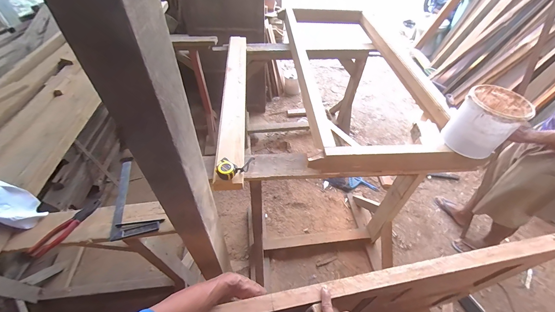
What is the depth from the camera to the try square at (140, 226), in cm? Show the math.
Opposite edges: (131, 157), (117, 240)
Actual span across the view: about 26.4 cm
Span in pixels = sqrt((131 - 117)^2 + (240 - 157)^2) = 84 px
Focal length: about 240 px
Depth = focal length * actual span / span in pixels = 240 * 26.4 / 84 = 75.4 cm
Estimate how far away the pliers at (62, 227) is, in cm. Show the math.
Opposite edges: (30, 255), (101, 202)
Actual span across the view: about 24.7 cm
Span in pixels = sqrt((101 - 30)^2 + (255 - 202)^2) = 89 px
Depth = focal length * actual span / span in pixels = 240 * 24.7 / 89 = 66.6 cm
